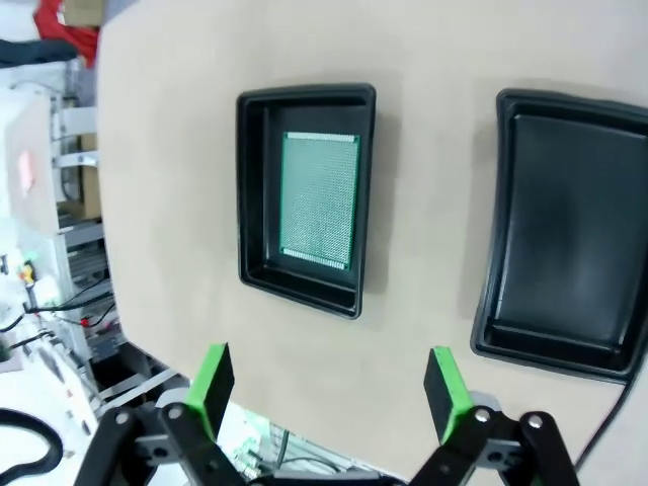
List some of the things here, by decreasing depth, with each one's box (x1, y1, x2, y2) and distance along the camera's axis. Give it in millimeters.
cardboard box: [60, 134, 101, 220], 1447 mm
black plastic tray: [237, 84, 376, 319], 329 mm
green perforated circuit board: [279, 132, 359, 269], 317 mm
black plastic tray: [472, 90, 648, 383], 230 mm

